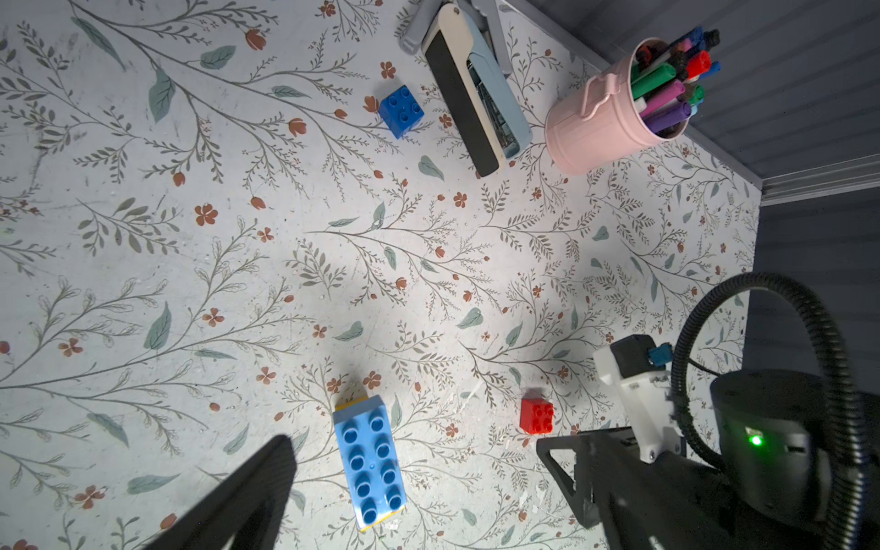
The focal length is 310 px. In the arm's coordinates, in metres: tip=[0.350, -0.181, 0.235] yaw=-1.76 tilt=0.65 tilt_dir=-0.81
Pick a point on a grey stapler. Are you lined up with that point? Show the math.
Grey stapler: pixel (420, 24)
Spot straight below the gripper: (345, 342)
Gap right in the picture ≈ 0.063 m
Gap up in the picture ≈ 0.296 m
Picture right, in the arm's axes = (cos(yaw), sin(yaw)) = (cos(-1.76), sin(-1.76)) = (-0.188, -0.982)
Picture up, in the arm's axes = (-sin(yaw), cos(yaw)) = (0.982, -0.188)
Move = gap right × picture right + gap up × picture up = 0.063 × (-0.188, -0.982) + 0.296 × (0.982, -0.188) = (0.279, -0.118) m
Target = tip + move = (0.350, -0.181) + (0.279, -0.118) = (0.629, -0.299) m
Length of the move = √(0.279² + (-0.118)²) = 0.303 m
Lined up (within 0.02 m)? 0.303 ≥ 0.02, so no
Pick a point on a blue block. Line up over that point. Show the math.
Blue block: pixel (362, 426)
Spot straight below the gripper: (345, 342)
Gap right in the picture ≈ -0.004 m
Gap up in the picture ≈ -0.032 m
Picture right, in the arm's axes = (cos(yaw), sin(yaw)) = (cos(-1.76), sin(-1.76)) = (-0.188, -0.982)
Picture up, in the arm's axes = (-sin(yaw), cos(yaw)) = (0.982, -0.188)
Move = gap right × picture right + gap up × picture up = -0.004 × (-0.188, -0.982) + (-0.032) × (0.982, -0.188) = (-0.031, 0.010) m
Target = tip + move = (0.350, -0.181) + (-0.031, 0.010) = (0.319, -0.171) m
Length of the move = √((-0.031)² + 0.010²) = 0.033 m
Lined up before moving (within 0.02 m)? 0.033 ≥ 0.02, so no
